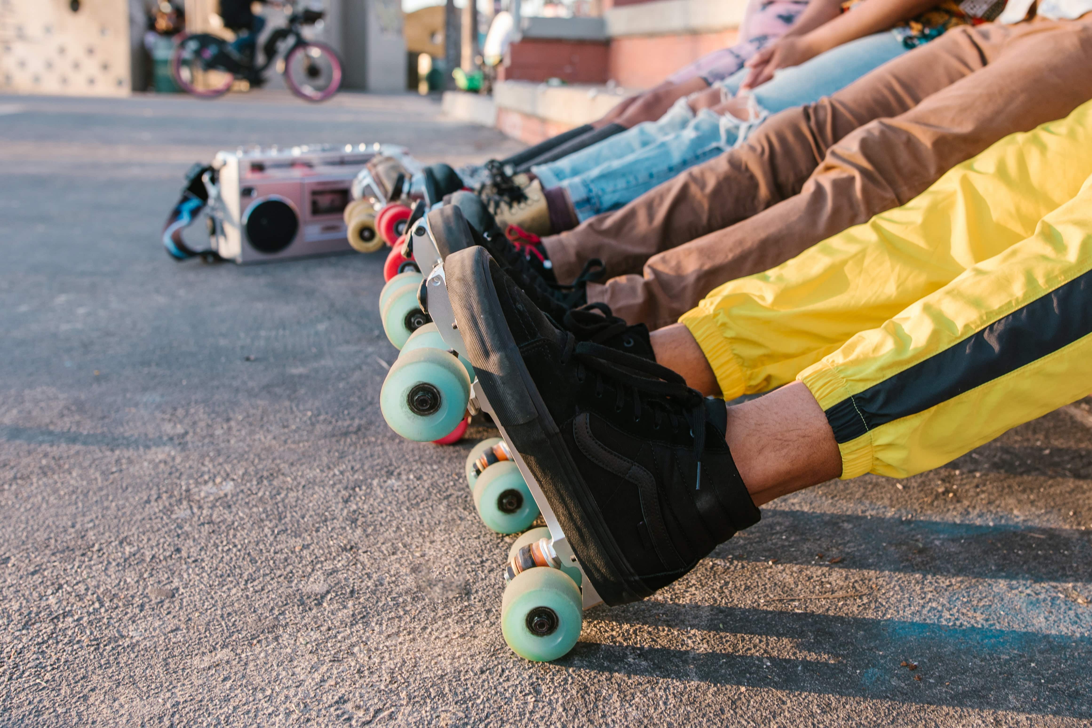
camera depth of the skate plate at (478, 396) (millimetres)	734
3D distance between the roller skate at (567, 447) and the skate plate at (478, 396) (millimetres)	66
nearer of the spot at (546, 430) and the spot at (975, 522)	spot at (546, 430)
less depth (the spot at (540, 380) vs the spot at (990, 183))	spot at (540, 380)
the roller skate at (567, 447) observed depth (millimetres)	719
